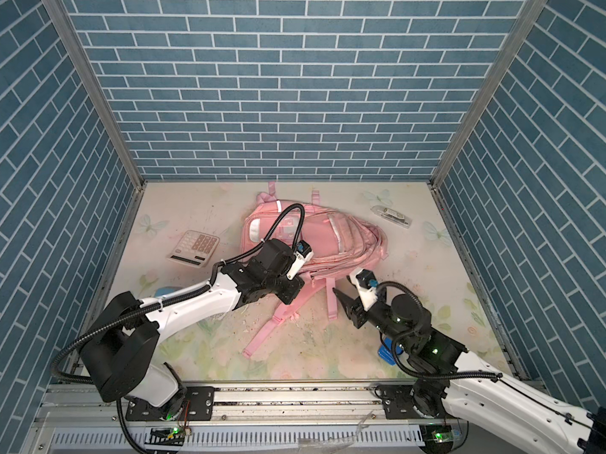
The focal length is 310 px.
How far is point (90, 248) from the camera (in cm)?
95.4
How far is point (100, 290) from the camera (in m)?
0.992
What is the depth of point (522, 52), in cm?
85.3
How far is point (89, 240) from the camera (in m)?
0.954
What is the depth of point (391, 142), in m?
1.132
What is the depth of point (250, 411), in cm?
74.5
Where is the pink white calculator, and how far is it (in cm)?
(194, 248), 101.1 cm
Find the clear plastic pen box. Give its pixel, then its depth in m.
(395, 217), 1.114 m
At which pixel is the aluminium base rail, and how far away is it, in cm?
(234, 407), 75.5 cm
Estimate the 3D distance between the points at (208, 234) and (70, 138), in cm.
48.4
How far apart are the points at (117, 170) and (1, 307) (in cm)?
60.0
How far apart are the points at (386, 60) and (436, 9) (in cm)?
16.1
